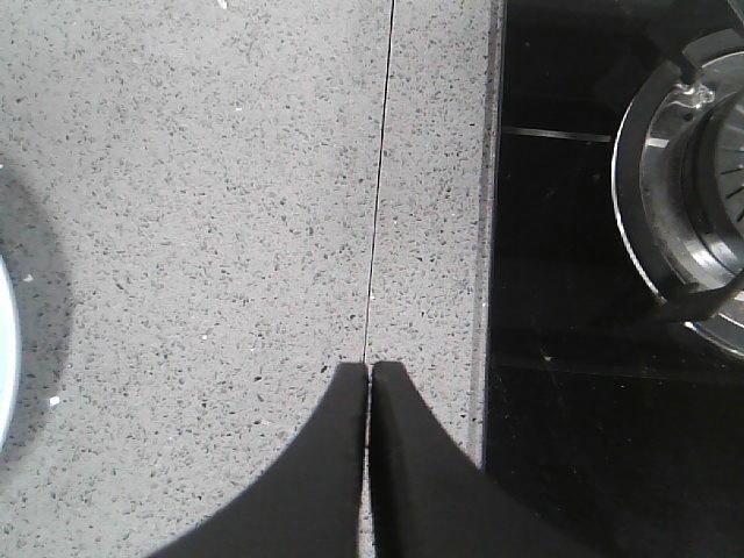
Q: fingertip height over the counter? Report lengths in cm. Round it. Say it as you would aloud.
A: fifteen centimetres
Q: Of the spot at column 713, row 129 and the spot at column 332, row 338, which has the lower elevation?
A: the spot at column 332, row 338
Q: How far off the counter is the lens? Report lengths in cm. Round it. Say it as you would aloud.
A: twenty-eight centimetres
